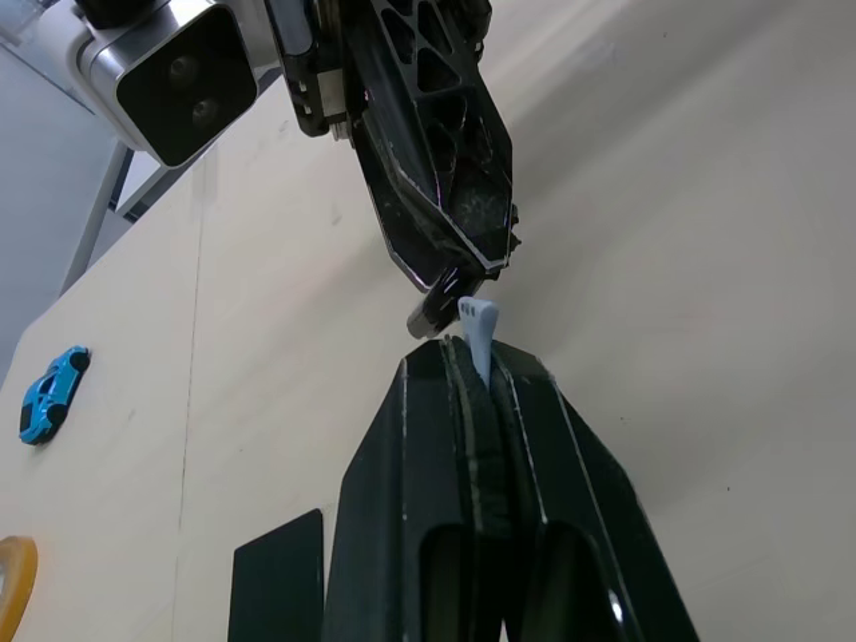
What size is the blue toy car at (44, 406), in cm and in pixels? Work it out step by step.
Physical size ≈ 9.5 cm
Endpoints: (28, 443), (71, 347)
Size in the image = √((71 − 28)² + (443 − 347)²) = 105 px
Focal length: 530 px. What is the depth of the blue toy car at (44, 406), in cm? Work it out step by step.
Distance = focal length × physical size / size in the image = 530 × 9.5 / 105 = 48.0 cm
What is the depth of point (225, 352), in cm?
35.1
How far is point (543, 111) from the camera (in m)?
0.268
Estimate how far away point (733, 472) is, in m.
0.139
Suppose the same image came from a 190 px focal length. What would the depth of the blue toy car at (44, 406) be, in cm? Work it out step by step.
Distance = focal length × physical size / size in the image = 190 × 9.5 / 105 = 17.2 cm
